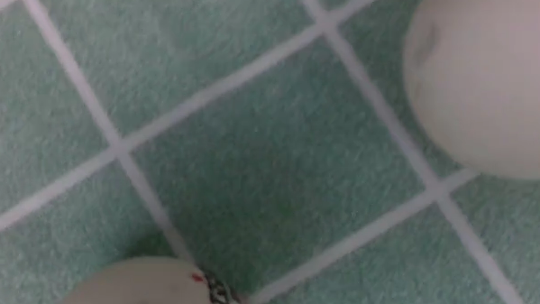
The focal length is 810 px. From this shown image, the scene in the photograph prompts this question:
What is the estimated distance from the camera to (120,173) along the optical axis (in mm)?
161

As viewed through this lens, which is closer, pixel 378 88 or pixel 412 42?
pixel 412 42

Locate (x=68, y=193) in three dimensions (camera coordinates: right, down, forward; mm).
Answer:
(-40, 8, 160)

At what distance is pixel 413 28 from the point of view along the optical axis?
139 mm

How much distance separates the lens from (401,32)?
0.539ft

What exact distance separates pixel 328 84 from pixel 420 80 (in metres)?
0.030

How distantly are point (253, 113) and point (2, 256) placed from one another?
5.8 centimetres

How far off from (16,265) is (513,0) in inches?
4.03

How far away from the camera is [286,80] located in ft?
0.535

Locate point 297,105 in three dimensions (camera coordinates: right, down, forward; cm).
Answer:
(0.5, -0.9, 16.2)

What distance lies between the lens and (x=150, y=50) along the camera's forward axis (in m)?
0.165

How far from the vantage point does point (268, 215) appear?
0.521 feet

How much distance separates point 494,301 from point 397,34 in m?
0.055

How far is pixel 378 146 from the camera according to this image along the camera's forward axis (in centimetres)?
16.1

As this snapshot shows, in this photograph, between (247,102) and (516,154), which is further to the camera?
(247,102)

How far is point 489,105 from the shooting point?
5.08 inches

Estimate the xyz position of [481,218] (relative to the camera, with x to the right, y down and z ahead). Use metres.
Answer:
(0.040, 0.013, 0.158)

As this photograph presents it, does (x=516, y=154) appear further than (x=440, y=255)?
No

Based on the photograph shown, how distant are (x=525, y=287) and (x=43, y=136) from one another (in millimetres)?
98

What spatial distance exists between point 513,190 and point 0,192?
100 mm

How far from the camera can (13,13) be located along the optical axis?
0.547 ft
